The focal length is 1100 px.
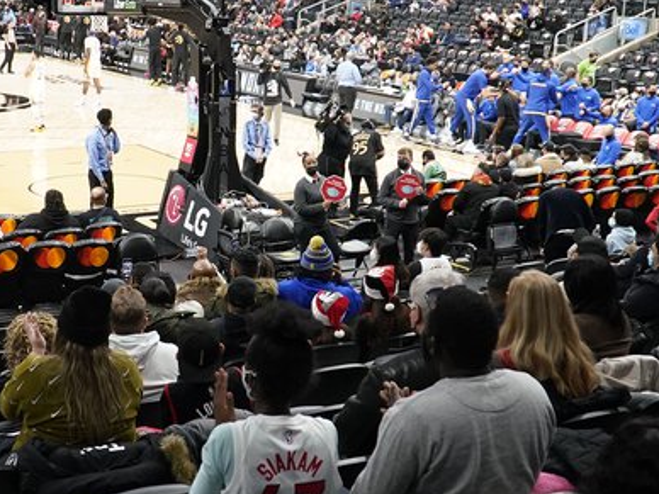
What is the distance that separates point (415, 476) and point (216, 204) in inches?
377

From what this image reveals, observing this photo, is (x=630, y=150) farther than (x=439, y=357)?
Yes

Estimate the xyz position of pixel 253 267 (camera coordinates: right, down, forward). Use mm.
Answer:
(-512, 138, 7400)

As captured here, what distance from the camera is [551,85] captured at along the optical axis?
19542mm

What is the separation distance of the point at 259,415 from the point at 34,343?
213 cm

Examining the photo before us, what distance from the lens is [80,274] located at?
33.4 ft

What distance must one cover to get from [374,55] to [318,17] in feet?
22.9

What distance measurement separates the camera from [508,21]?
27663 millimetres

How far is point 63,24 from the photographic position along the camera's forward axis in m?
34.2

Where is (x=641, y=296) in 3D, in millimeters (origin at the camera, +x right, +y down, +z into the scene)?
(1888, 300, 6837)

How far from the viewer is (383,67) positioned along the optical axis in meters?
27.9

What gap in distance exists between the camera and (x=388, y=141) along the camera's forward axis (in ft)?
70.8

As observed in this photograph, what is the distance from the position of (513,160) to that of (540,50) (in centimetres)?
1283

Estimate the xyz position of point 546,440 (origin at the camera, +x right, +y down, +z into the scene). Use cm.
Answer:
(64, 57, 330)

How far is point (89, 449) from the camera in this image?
4034 mm

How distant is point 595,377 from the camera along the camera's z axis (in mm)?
4150

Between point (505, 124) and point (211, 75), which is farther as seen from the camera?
point (505, 124)

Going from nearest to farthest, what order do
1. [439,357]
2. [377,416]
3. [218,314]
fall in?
[439,357] → [377,416] → [218,314]

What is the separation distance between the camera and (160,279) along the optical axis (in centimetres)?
648

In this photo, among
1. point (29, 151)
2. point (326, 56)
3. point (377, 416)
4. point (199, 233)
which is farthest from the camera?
point (326, 56)

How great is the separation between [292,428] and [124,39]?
31187 mm

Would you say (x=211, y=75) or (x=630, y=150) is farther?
(x=630, y=150)

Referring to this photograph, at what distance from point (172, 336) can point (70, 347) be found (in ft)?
5.76
